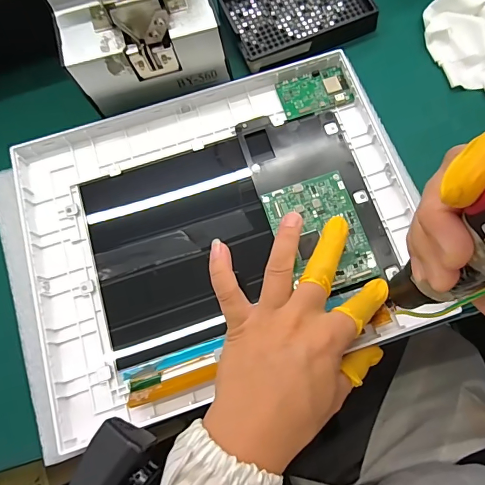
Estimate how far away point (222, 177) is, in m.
0.327
